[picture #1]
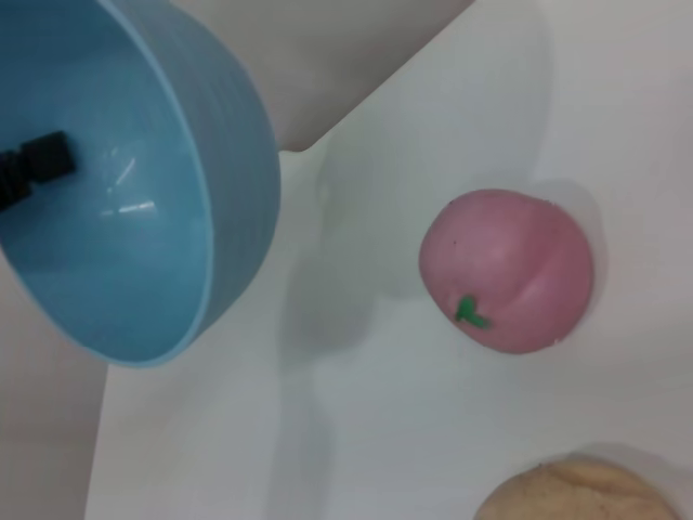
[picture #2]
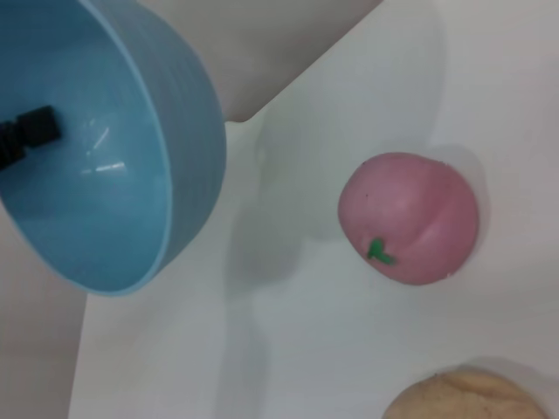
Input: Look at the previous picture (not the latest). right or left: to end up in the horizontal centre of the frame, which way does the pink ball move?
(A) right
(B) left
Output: B
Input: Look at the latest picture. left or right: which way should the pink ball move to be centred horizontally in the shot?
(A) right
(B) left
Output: B
